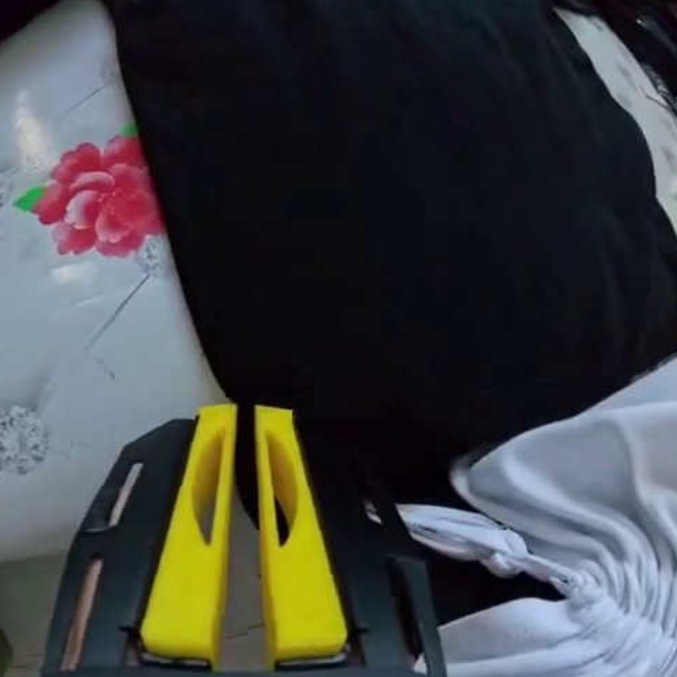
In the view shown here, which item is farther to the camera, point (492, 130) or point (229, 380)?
point (492, 130)

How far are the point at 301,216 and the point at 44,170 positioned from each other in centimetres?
18.3

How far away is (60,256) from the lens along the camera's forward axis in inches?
8.05

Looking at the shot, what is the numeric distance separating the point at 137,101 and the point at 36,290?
0.508ft

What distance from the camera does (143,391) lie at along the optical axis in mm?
204

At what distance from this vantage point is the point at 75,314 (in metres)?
0.20

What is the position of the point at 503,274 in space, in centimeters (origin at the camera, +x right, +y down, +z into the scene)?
(12.6, -5.0, 28.9)

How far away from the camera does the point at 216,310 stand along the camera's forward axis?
0.23 metres

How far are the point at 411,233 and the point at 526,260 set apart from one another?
0.336 ft

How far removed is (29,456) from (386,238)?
26.9 centimetres

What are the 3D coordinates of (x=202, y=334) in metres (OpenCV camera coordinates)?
(-0.080, -0.004, 0.222)

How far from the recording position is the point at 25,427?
0.581ft

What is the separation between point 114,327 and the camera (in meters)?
0.21

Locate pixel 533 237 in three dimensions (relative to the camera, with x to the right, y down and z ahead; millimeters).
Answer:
(162, -86, 306)

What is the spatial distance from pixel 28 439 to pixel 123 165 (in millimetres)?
192

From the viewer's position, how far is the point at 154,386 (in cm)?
20.7

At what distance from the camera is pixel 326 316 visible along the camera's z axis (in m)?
0.25

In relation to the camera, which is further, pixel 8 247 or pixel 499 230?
pixel 499 230

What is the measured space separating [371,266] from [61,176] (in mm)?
221

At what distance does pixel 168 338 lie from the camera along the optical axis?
21.5 centimetres
